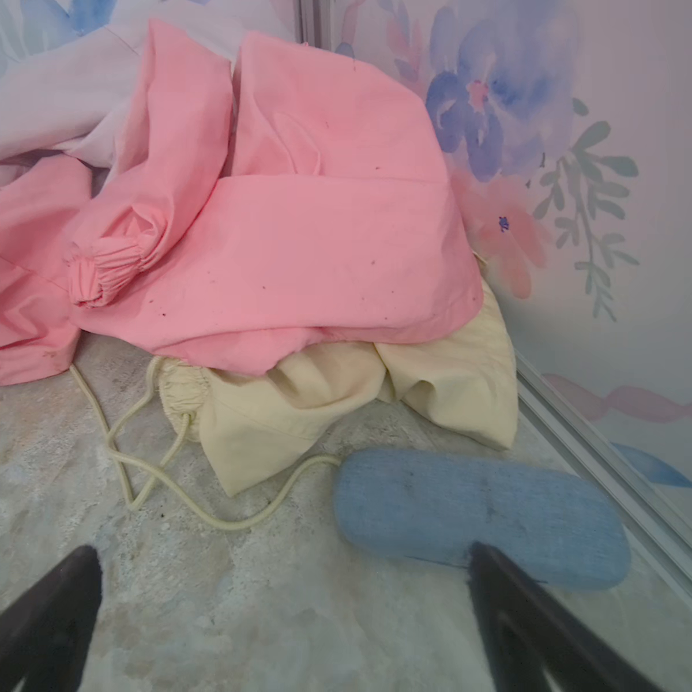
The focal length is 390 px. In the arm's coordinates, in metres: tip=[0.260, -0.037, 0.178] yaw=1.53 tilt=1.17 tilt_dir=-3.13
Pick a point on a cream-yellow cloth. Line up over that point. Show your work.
Cream-yellow cloth: at (259, 419)
Where the gripper would land: (322, 638)
Gap right in the picture ≈ -0.029 m
Gap up in the picture ≈ 0.099 m
Picture right, in the arm's axes = (cos(yaw), sin(yaw)) = (cos(1.53), sin(1.53)) = (0.041, 0.999)
Picture up, in the arm's axes = (-sin(yaw), cos(yaw)) = (-0.999, 0.041)
Move = gap right × picture right + gap up × picture up = -0.029 × (0.041, 0.999) + 0.099 × (-0.999, 0.041) = (-0.100, -0.025) m
New position = tip + move = (0.260, -0.037) + (-0.100, -0.025) = (0.160, -0.062) m
Length of the move = √((-0.100)² + (-0.025)²) = 0.103 m
Lined up before the move (within 0.02 m)? 0.103 ≥ 0.02, so no
